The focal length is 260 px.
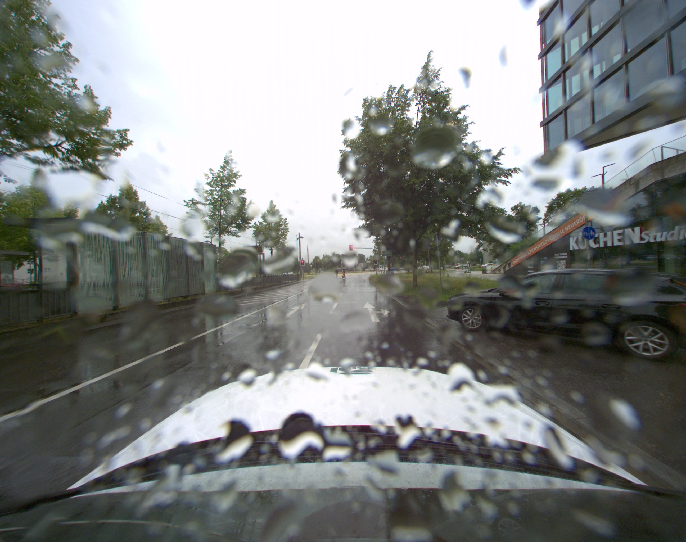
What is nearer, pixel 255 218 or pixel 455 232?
pixel 455 232

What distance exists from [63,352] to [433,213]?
47.4 ft

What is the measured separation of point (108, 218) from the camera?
3601cm

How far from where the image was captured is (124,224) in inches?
1311

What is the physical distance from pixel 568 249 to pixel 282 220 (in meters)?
24.4

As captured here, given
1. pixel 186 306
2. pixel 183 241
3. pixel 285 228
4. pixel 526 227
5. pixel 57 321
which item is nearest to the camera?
pixel 57 321

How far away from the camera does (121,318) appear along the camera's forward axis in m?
7.95

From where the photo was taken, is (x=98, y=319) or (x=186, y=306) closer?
(x=98, y=319)

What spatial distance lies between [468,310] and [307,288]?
18276mm

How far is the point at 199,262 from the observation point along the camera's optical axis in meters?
12.9

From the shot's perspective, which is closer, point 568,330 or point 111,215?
point 568,330

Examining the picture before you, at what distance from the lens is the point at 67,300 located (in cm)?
681

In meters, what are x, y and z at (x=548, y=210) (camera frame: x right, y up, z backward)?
(54.35, 15.82, -69.39)

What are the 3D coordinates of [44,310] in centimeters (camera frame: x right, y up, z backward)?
(-746, -100, -632)

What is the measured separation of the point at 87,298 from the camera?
7688 millimetres

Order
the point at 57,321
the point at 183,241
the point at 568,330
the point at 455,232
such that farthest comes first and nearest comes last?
the point at 455,232 > the point at 183,241 > the point at 57,321 > the point at 568,330

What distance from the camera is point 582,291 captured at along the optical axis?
15.2 ft

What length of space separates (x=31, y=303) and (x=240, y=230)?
11.4 m

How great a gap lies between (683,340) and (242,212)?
17537 millimetres

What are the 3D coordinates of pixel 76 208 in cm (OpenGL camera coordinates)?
(-2893, 641, -2737)

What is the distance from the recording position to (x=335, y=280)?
4119 cm

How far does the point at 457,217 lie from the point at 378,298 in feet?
99.0

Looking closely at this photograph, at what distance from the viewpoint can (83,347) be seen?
22.4 ft
